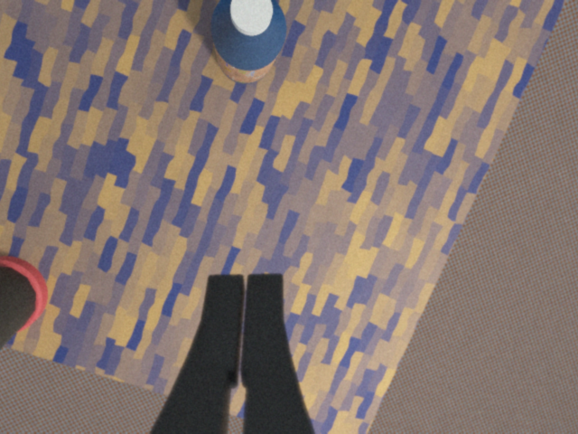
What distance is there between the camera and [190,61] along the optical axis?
52.3 centimetres

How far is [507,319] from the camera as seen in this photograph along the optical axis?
5.571 ft

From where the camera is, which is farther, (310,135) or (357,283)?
(357,283)

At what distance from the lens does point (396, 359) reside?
62.0 cm

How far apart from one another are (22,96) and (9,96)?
0.044 ft

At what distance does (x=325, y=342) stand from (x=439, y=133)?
0.298 meters

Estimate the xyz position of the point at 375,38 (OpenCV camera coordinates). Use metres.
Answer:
(0.100, -0.207, 0.542)

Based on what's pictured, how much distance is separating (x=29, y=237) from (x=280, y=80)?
34.3 cm

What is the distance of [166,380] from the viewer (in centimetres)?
58.8

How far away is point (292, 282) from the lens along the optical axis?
584mm

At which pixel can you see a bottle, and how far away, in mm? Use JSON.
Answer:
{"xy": [247, 42], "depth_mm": 363}

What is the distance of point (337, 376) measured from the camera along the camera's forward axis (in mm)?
615

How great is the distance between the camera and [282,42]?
0.394 meters

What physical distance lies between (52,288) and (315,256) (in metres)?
0.318

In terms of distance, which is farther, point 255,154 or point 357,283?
point 357,283

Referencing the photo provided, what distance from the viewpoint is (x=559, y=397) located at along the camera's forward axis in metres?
1.783

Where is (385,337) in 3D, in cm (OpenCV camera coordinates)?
(12.6, 15.8, 61.2)
